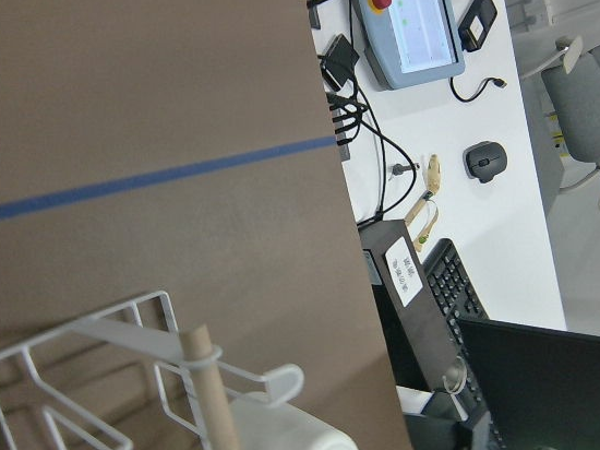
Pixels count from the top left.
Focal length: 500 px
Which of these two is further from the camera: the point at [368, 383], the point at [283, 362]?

point at [368, 383]

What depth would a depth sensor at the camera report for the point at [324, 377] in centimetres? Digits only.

51.9

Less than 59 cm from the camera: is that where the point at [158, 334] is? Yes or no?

yes

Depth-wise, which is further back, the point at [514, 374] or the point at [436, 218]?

point at [436, 218]

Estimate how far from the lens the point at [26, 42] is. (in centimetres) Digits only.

35.3

